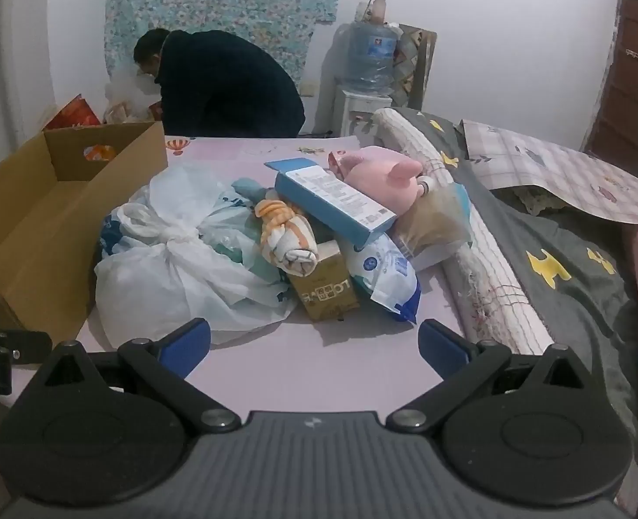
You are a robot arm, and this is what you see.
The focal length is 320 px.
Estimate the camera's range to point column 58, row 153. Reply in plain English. Point column 58, row 153 has a depth from the camera of 20.5 inches.
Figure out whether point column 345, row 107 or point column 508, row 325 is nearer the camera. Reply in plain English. Depth-wise, of point column 508, row 325 and point column 345, row 107, the nearer is point column 508, row 325.
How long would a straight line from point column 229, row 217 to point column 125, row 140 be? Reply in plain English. The segment joining point column 229, row 217 and point column 125, row 140 has a length of 13.6 inches.
